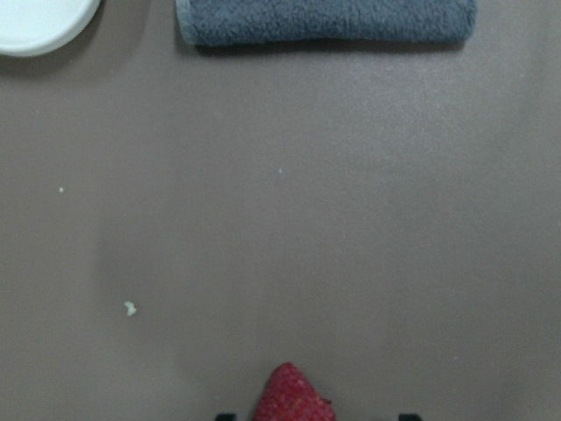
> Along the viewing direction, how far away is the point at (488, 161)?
16.5 cm or so.
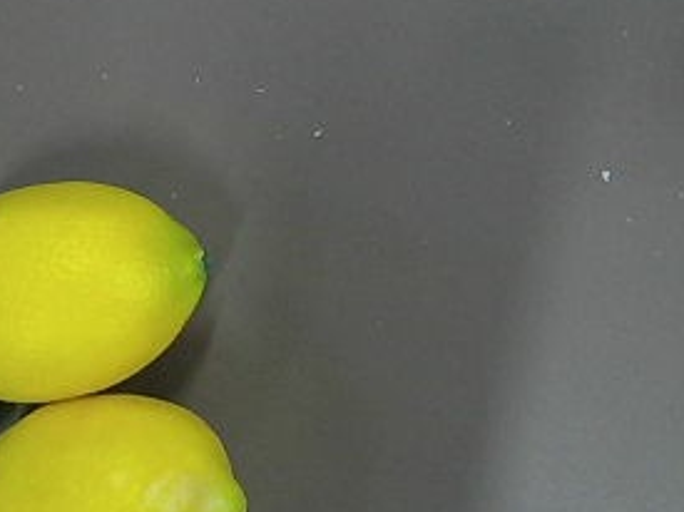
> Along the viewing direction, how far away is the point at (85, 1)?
40.3 cm or so.
